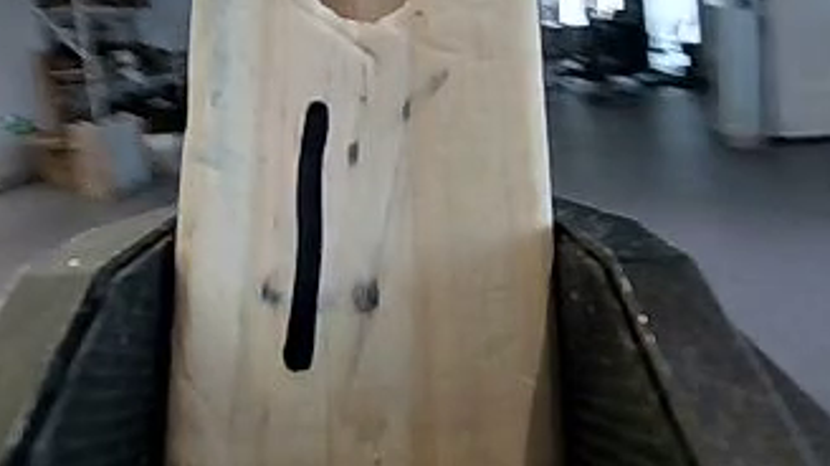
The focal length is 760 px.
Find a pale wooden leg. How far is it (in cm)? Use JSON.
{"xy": [365, 46], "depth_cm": 8.4}
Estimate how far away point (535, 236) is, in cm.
7.9
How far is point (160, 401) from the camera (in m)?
0.08
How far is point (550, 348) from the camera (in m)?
0.08
